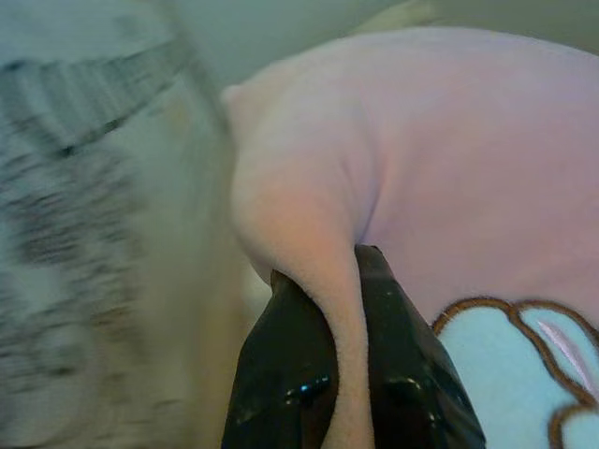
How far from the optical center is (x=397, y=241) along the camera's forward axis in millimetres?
110

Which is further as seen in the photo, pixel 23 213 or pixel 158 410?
pixel 158 410

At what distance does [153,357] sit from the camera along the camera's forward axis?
9.68 inches

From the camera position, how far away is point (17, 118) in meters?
0.21

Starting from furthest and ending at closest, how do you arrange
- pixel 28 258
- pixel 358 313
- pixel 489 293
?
pixel 28 258
pixel 489 293
pixel 358 313

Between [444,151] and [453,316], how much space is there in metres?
0.05

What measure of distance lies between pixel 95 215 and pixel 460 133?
0.721ft

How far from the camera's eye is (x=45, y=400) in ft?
0.50

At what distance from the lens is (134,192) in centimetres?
31.2

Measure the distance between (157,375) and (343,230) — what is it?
8.55 inches

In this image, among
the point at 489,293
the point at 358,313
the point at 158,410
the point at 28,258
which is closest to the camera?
the point at 358,313

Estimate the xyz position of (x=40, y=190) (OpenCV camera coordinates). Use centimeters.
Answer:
(-13.9, -1.9, 20.2)

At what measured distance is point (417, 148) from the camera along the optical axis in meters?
0.12

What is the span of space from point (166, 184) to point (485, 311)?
35.6 centimetres

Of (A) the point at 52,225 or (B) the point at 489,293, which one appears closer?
(B) the point at 489,293

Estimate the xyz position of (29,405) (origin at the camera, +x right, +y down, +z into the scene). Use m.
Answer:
(-0.103, 0.067, 0.144)

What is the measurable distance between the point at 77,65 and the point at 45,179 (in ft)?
0.47

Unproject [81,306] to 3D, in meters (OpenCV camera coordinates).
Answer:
(-0.113, 0.041, 0.195)

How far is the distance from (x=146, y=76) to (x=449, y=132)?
0.46 metres

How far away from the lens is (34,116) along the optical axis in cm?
22.3

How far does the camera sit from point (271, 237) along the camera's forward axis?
73mm

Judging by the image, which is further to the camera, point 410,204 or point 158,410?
point 158,410

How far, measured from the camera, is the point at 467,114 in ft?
0.41
